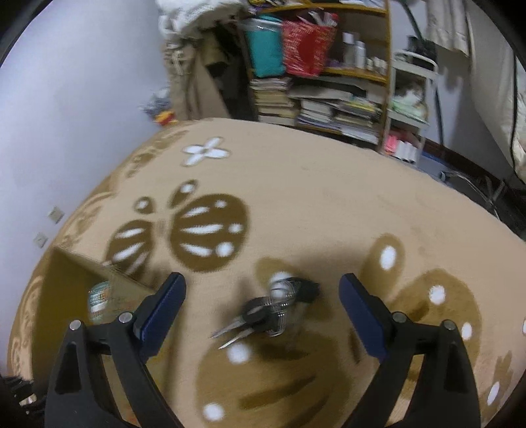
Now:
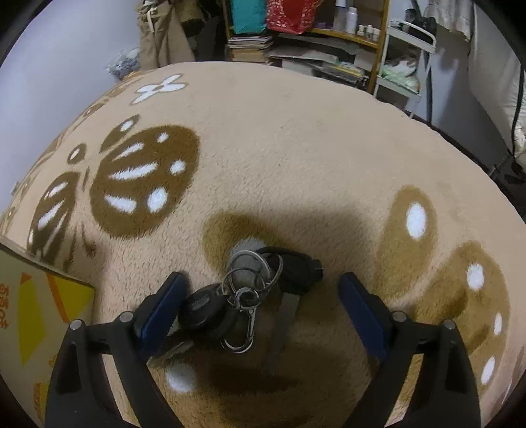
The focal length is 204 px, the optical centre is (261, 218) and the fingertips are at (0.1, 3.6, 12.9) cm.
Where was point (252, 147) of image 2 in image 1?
[283, 213]
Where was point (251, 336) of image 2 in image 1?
[281, 326]
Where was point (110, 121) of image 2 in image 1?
[169, 180]
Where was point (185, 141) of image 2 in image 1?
[239, 209]
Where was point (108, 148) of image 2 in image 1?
[175, 206]
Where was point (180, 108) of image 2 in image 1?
[229, 178]
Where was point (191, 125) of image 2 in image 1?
[241, 196]
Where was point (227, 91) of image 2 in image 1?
[262, 162]
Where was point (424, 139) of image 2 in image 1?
[411, 188]
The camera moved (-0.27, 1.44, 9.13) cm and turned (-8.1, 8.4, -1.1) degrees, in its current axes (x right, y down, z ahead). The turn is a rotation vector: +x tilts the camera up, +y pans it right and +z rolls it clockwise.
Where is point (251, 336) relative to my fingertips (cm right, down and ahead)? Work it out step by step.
In image 1: (281, 326)
Lens distortion: too large to triangulate
Depth by eye ≈ 9.0 cm
Right of the camera ≈ -0.5 cm
Down from the camera ≈ 5.9 cm
From the fingertips = (right, down, depth) - fingertips = (-0.5, 5.9, 9.0) - (0.1, 3.6, 12.9) = (-0.6, 2.3, -3.9) cm
Between the fingers? maybe
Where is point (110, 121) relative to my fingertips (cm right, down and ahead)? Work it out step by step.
In image 1: (169, 180)
Lens distortion: too large to triangulate
Depth by eye ≈ 18.7 cm
Right of the camera ≈ -19.6 cm
Down from the camera ≈ -12.6 cm
From the fingertips = (right, down, depth) - fingertips = (-19.6, -12.6, 18.7) - (0.1, 3.6, 12.9) = (-19.7, -16.2, 5.8) cm
Between the fingers? no
